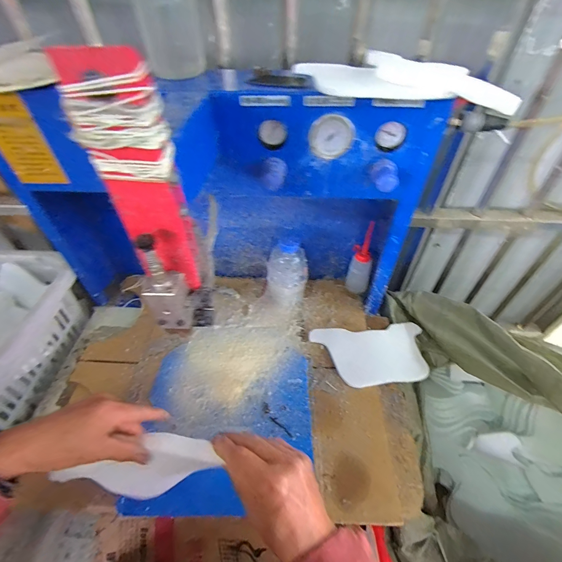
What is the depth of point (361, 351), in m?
0.62
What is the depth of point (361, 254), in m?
0.66
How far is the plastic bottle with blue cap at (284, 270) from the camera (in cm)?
66.2
